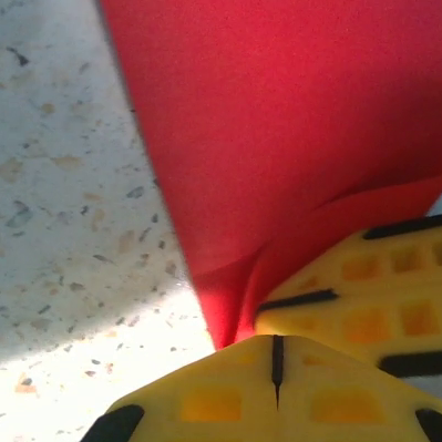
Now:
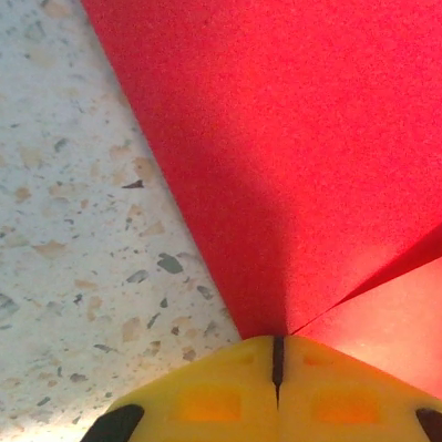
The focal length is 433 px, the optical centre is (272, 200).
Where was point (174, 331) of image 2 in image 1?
[161, 245]
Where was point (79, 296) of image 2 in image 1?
[85, 207]
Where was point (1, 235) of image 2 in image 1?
[25, 146]
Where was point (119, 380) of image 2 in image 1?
[111, 290]
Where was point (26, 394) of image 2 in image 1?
[29, 302]
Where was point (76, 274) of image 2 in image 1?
[86, 186]
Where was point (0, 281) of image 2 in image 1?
[19, 190]
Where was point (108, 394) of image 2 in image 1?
[100, 304]
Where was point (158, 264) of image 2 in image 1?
[154, 182]
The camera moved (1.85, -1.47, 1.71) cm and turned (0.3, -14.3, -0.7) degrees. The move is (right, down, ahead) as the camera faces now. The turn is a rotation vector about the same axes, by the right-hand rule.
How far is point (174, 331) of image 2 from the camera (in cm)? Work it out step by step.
Match in image 1: (161, 245)
Lens distortion: small
With the camera's turn undone = (161, 245) rotated by (-0.3, 14.3, 0.7) degrees = (271, 245)
Shift in x = 271 − 174 = 97 px
Pixels from centre = 271 − 272 = -1 px
Depth = (focal length × move right − pixels from centre × move ahead) ÷ shift = (433 × 1.85 − (-1) × 1.71) ÷ 97 = (801.05 − (-1.71)) ÷ 97 = 802.76 ÷ 97 = 8.3 cm
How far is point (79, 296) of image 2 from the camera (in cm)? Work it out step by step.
Match in image 1: (85, 207)
Lens distortion: small
With the camera's turn undone = (85, 207) rotated by (-0.3, 14.3, 0.7) degrees = (203, 207)
Shift in x = 203 − 79 = 124 px
Pixels from centre = 203 − 272 = -69 px
Depth = (focal length × move right − pixels from centre × move ahead) ÷ shift = (433 × 1.85 − (-69) × 1.71) ÷ 124 = (801.05 − (-117.99)) ÷ 124 = 919.04 ÷ 124 = 7.4 cm
